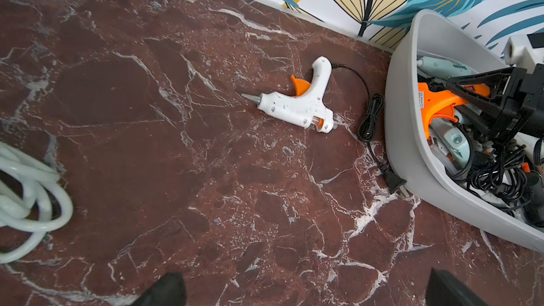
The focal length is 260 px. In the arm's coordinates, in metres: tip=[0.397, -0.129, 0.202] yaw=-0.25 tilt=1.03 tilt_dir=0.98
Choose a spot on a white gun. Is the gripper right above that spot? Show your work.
White gun: pixel (297, 102)
Where the gripper would land: (210, 279)
Gap right in the picture ~ 0.072 m
Gap up in the picture ~ 0.190 m
Picture right, in the arm's axes = (cos(yaw), sin(yaw)) = (cos(-0.25), sin(-0.25)) = (0.969, -0.247)
Picture up, in the arm's axes = (-sin(yaw), cos(yaw)) = (0.247, 0.969)
Move = gap right * picture right + gap up * picture up = 0.072 * (0.969, -0.247) + 0.190 * (0.247, 0.969) = (0.117, 0.166) m
Goal = tip + move = (0.397, -0.129) + (0.117, 0.166) = (0.514, 0.037) m
Length of the move = sqrt(0.117**2 + 0.166**2) = 0.203 m
Lined up (within 0.02 m)? 0.203 >= 0.02, so no
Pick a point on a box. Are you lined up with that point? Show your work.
Box: pixel (403, 131)
Where the gripper would land: (210, 279)
Gap right in the picture ~ 0.215 m
Gap up in the picture ~ 0.167 m
Picture right, in the arm's axes = (cos(yaw), sin(yaw)) = (cos(-0.25), sin(-0.25)) = (0.969, -0.247)
Picture up, in the arm's axes = (-sin(yaw), cos(yaw)) = (0.247, 0.969)
Move = gap right * picture right + gap up * picture up = 0.215 * (0.969, -0.247) + 0.167 * (0.247, 0.969) = (0.250, 0.109) m
Goal = tip + move = (0.397, -0.129) + (0.250, 0.109) = (0.647, -0.020) m
Length of the move = sqrt(0.250**2 + 0.109**2) = 0.273 m
Lined up (within 0.02 m)? 0.273 >= 0.02, so no
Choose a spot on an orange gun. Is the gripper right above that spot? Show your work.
Orange gun: pixel (437, 102)
Where the gripper would land: (210, 279)
Gap right in the picture ~ 0.277 m
Gap up in the picture ~ 0.219 m
Picture right, in the arm's axes = (cos(yaw), sin(yaw)) = (cos(-0.25), sin(-0.25)) = (0.969, -0.247)
Picture up, in the arm's axes = (-sin(yaw), cos(yaw)) = (0.247, 0.969)
Move = gap right * picture right + gap up * picture up = 0.277 * (0.969, -0.247) + 0.219 * (0.247, 0.969) = (0.323, 0.144) m
Goal = tip + move = (0.397, -0.129) + (0.323, 0.144) = (0.720, 0.015) m
Length of the move = sqrt(0.323**2 + 0.144**2) = 0.354 m
Lined up (within 0.02 m)? 0.354 >= 0.02, so no
